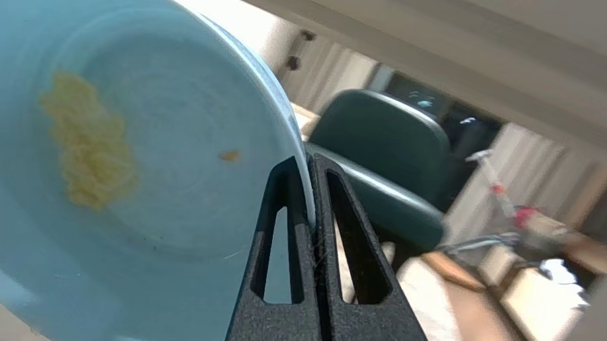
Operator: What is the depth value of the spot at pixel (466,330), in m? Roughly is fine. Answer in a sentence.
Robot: The camera is separated from the spot at pixel (466,330) by 2.36 meters.
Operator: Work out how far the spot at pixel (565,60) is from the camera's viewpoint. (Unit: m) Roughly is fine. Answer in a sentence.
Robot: In camera coordinates, the spot at pixel (565,60) has a depth of 0.42 meters.
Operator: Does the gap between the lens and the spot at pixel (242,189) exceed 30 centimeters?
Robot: No
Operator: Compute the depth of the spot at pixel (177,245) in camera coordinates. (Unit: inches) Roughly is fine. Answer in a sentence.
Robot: Relative to the camera, the spot at pixel (177,245) sits at a depth of 7 inches.
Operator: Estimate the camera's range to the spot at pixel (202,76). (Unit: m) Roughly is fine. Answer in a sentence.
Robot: Seen from the camera, the spot at pixel (202,76) lies at a depth of 0.15 meters.
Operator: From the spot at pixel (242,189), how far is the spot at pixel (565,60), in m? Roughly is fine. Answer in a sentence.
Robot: The Euclidean distance from the spot at pixel (242,189) to the spot at pixel (565,60) measures 0.38 meters.
